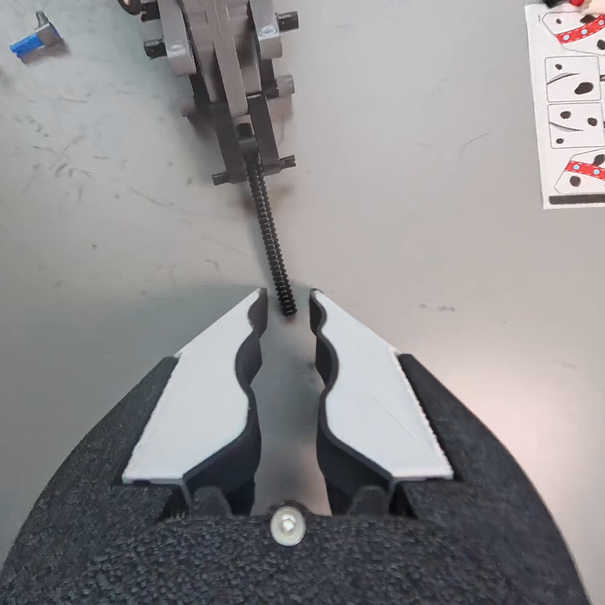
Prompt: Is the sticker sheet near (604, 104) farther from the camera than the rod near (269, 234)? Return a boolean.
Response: True

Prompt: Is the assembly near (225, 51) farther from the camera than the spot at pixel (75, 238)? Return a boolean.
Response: False

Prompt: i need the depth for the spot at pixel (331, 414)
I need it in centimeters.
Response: 7.5 centimeters.

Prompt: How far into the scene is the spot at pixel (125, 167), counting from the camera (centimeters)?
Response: 16.1 centimeters.

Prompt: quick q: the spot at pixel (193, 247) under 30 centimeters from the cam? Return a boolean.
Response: True

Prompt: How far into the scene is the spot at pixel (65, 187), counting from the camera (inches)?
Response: 6.3 inches.

